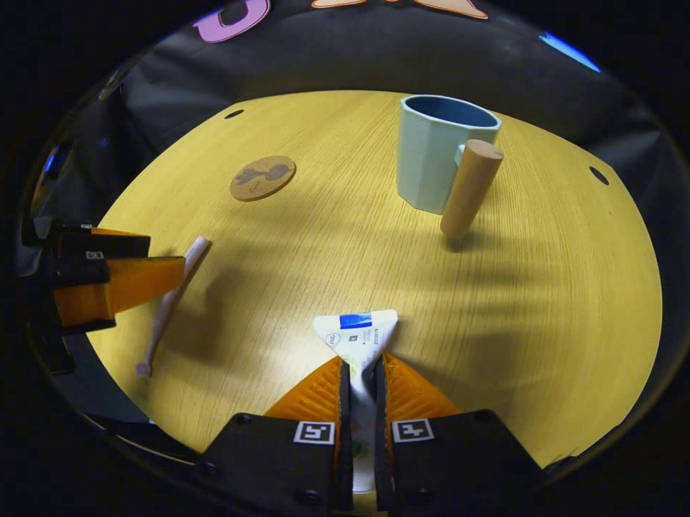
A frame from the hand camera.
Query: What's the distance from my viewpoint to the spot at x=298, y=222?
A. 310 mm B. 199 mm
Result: B
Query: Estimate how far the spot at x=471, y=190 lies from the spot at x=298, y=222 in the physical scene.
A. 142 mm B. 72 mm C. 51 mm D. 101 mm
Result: A
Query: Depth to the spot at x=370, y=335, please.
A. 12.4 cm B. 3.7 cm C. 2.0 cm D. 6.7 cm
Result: A
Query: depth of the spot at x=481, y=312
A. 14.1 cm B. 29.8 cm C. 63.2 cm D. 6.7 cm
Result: A
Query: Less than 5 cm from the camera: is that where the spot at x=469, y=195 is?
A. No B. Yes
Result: A
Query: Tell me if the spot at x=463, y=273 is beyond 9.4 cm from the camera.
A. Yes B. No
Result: A
